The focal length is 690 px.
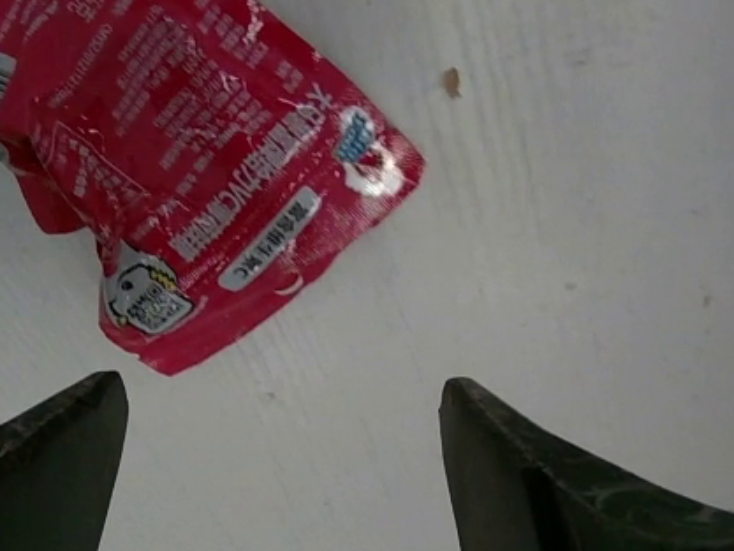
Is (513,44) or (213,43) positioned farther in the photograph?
(513,44)

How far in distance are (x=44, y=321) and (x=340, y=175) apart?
0.301ft

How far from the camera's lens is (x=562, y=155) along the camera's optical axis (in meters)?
0.178

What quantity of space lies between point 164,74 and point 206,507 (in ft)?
0.511

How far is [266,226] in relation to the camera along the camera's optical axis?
0.160 metres

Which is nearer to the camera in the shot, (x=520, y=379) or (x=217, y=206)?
(x=217, y=206)

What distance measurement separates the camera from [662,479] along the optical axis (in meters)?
0.258

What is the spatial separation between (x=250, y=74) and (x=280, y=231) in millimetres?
36

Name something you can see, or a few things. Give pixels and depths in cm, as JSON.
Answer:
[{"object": "worktop", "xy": [669, 145], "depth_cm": 18.1}, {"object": "pink packet", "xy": [176, 171], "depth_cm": 14.7}]

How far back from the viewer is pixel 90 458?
0.122 metres

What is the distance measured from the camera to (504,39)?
16.0 cm

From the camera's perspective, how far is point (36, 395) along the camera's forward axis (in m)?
0.196

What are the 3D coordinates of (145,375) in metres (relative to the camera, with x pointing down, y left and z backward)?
(0.029, 0.065, -0.197)

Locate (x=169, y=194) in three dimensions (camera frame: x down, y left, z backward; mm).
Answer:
(-18, 43, -148)

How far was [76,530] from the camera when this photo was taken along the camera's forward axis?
4.49 inches

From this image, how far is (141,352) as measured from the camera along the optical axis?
170 millimetres

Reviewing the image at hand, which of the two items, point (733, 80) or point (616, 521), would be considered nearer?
point (616, 521)

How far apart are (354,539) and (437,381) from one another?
0.081 m
